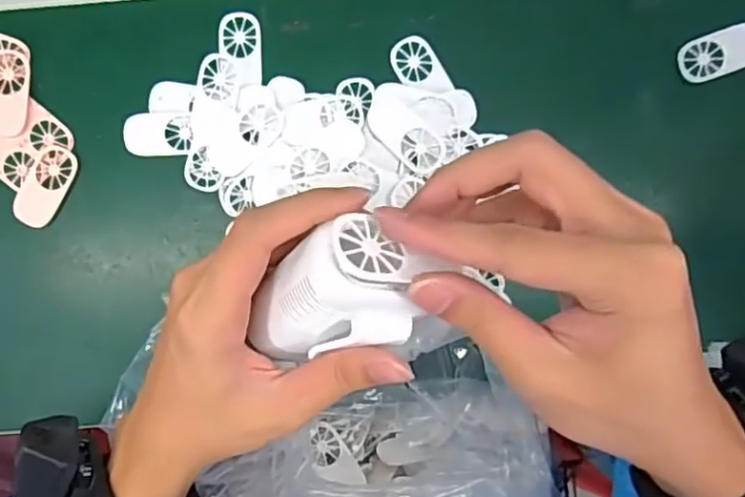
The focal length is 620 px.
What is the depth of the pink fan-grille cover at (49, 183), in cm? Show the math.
Opposite edges: (65, 148), (24, 225)
True size ~ 6.1 cm
Apparent size = sqrt((65 - 24)**2 + (225 - 148)**2) = 87 px
Distance from the camera = focal length * true size / apparent size = 620 * 6.1 / 87 = 43.5 cm
